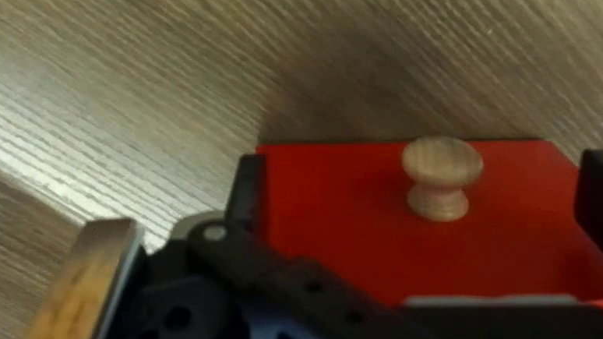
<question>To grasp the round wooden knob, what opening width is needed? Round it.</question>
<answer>2 cm.</answer>
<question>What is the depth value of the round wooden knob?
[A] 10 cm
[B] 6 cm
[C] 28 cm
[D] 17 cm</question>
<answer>[D] 17 cm</answer>
